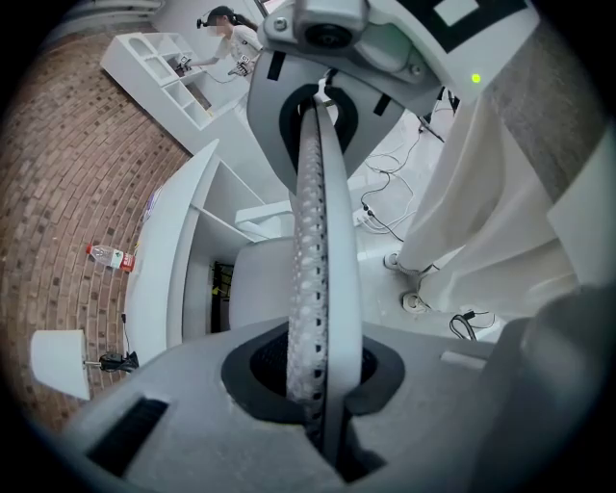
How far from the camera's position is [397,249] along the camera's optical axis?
31.86 inches

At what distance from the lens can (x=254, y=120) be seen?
7.2 cm

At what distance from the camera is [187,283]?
68.5cm

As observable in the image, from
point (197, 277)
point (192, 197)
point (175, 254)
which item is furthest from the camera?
point (197, 277)

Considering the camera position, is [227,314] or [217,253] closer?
[217,253]

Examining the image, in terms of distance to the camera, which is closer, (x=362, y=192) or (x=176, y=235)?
(x=176, y=235)

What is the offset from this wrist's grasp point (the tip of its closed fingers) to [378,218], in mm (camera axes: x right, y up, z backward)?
(465, 218, -805)

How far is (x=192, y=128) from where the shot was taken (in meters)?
0.816

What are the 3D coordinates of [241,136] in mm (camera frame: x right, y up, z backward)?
(-567, 900, -1005)

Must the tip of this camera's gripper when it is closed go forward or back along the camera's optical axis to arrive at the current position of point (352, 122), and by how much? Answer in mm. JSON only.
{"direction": "back", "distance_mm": 31}

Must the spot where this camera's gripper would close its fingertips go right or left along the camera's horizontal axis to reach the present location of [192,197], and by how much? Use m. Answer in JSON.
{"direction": "left", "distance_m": 0.410}

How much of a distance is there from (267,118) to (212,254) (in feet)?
3.334

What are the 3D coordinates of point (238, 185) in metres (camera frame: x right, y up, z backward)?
(-0.404, 0.330, -0.761)

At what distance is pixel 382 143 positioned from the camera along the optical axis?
1139 mm

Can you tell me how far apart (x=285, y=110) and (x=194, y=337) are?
1040 mm

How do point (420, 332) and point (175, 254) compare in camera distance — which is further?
point (420, 332)

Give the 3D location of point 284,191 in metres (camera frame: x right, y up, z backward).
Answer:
(-0.222, 0.479, -1.303)

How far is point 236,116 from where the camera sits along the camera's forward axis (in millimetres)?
848

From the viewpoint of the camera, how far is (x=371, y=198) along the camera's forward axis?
3.224 ft

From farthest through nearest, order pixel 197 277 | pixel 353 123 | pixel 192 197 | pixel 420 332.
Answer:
pixel 197 277, pixel 420 332, pixel 192 197, pixel 353 123

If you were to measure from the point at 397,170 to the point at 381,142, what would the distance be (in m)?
0.424

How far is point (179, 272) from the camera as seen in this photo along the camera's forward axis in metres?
0.334

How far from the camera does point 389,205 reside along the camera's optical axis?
92.0cm

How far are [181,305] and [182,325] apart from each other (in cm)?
47.6

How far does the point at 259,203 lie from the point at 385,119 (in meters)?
0.963

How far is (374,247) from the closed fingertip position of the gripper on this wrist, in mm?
853

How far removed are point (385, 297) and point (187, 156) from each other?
6.372 feet
